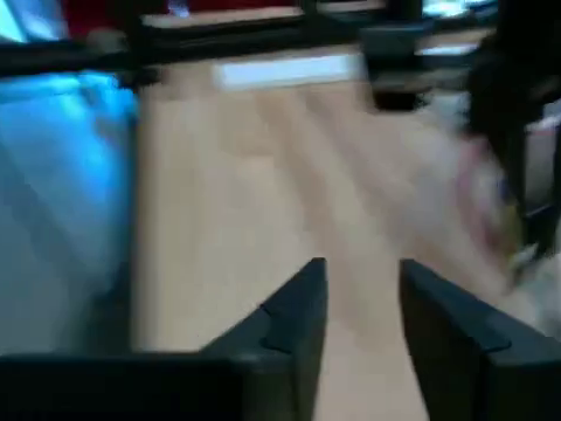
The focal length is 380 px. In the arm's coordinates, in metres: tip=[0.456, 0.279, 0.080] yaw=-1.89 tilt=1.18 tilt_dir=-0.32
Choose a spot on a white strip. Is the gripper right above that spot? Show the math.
White strip: at (289, 71)
Spot straight below the gripper: (352, 402)
Offset right in the picture ≈ -0.057 m
Offset up in the picture ≈ 0.368 m
Picture right, in the arm's axes = (cos(yaw), sin(yaw)) = (cos(-1.89), sin(-1.89)) = (-0.314, -0.949)
Picture up, in the arm's axes = (-sin(yaw), cos(yaw)) = (0.949, -0.314)
Move = offset right · picture right + offset up · picture up = -0.057 · (-0.314, -0.949) + 0.368 · (0.949, -0.314) = (0.367, -0.061) m
Target = tip + move = (0.456, 0.279) + (0.367, -0.061) = (0.823, 0.218) m
Length of the move = √(0.367² + (-0.061)²) = 0.372 m
Lined up (within 0.02 m)? 0.372 ≥ 0.02, so no
